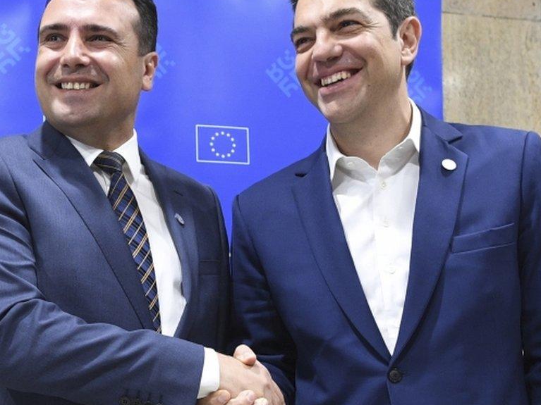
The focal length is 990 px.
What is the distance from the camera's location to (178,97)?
3.75 m

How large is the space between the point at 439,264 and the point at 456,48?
2234mm

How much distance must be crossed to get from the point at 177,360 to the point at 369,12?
1208 mm

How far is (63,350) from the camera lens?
7.64 feet

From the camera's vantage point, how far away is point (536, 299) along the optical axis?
8.53 ft

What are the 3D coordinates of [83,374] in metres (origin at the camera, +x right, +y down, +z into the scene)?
(-0.44, 0.41, 2.33)

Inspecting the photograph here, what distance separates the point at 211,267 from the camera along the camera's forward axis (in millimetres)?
2857

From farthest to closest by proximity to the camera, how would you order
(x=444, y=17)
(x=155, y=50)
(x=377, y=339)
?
(x=444, y=17)
(x=155, y=50)
(x=377, y=339)

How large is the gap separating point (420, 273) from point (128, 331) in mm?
754

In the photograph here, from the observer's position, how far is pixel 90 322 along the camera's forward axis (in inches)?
99.1

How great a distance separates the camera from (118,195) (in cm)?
277

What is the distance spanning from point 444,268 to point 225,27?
1681 mm

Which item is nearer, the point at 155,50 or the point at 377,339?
the point at 377,339

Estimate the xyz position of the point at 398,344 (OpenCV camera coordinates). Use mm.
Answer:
(324, 360, 2517)

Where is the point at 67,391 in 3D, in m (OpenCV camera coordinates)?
(-0.48, 0.45, 2.34)

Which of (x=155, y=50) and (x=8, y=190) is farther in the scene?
(x=155, y=50)

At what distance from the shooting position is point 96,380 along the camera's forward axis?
7.67 ft

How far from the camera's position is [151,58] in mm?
3150

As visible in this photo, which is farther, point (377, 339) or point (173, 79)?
point (173, 79)

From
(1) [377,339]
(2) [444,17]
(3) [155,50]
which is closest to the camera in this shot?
(1) [377,339]

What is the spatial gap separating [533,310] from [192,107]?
1.65m

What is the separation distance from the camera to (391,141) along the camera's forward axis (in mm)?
2887

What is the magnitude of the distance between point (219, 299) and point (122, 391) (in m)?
0.55
